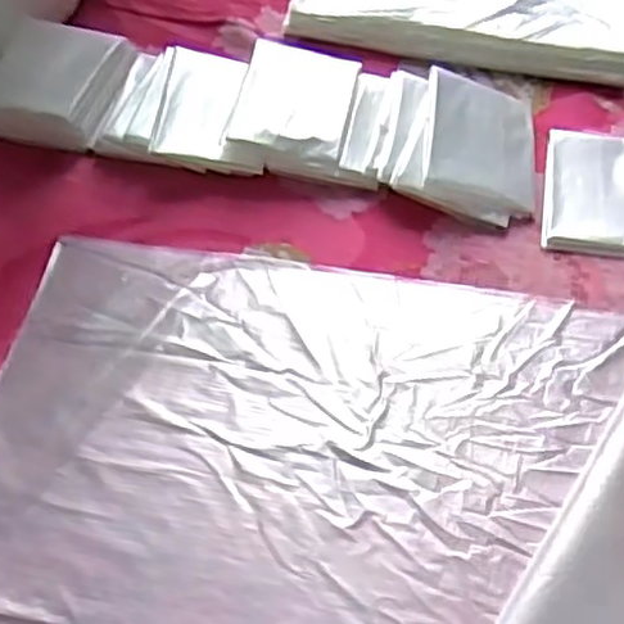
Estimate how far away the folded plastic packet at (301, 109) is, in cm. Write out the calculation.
Endpoints: (308, 50), (279, 171)
Actual size ≈ 7.2 cm
Size in pixels = √((308 - 279)² + (171 - 50)²) = 124 px
Focal length ≈ 820 px
Depth = focal length · actual size / size in pixels = 820 · 7.2 / 124 = 47.6 cm
